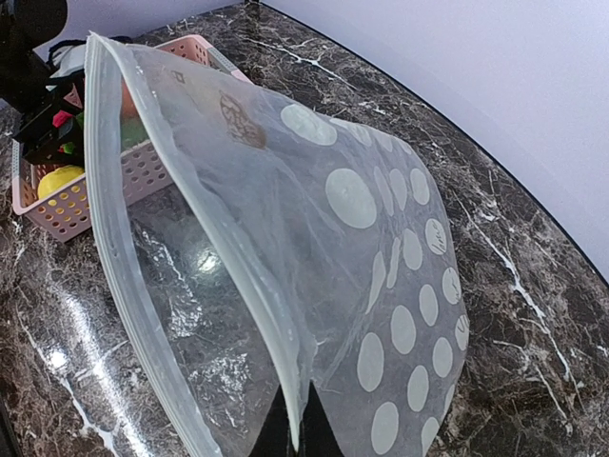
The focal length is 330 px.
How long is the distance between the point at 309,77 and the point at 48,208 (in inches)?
16.55

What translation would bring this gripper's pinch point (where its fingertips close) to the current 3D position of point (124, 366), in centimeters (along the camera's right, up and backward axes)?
(-16.2, -7.7, -16.6)

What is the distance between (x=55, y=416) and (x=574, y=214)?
69.5cm

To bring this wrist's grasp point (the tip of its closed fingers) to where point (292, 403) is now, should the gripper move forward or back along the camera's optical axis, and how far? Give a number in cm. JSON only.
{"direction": "back", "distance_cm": 1.9}

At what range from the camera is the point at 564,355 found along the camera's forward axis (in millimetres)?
273

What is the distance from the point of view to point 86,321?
277mm

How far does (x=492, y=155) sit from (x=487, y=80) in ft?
0.401

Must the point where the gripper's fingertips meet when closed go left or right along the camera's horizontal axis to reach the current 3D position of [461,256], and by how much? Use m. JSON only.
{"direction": "right", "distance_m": 0.188}

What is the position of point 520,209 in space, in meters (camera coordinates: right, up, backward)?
(0.309, 0.026, -0.376)

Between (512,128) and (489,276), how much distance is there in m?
0.236

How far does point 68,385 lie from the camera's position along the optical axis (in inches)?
9.52

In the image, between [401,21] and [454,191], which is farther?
[401,21]

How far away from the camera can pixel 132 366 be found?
260 millimetres

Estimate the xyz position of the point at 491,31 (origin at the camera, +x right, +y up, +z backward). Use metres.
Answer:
(0.271, 0.273, -0.338)

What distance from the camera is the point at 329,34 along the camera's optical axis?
0.601 metres

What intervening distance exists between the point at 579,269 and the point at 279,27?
0.694 meters

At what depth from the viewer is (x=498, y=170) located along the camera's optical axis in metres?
0.410

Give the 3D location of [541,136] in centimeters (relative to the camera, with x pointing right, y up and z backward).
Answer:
(34.8, 13.1, -35.7)

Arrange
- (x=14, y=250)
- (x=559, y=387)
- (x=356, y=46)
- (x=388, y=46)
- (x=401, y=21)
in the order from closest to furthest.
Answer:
(x=559, y=387), (x=14, y=250), (x=401, y=21), (x=388, y=46), (x=356, y=46)

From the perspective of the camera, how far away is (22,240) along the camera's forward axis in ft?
1.041

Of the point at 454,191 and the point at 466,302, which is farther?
the point at 454,191

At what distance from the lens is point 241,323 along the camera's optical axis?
29.4 cm

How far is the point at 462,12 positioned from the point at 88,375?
2.100 feet

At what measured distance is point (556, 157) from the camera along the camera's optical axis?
1.151 feet

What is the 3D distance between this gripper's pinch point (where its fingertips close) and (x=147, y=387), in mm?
228

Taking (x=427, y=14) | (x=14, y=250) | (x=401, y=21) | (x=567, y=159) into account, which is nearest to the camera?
(x=14, y=250)

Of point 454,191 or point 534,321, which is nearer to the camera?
point 534,321
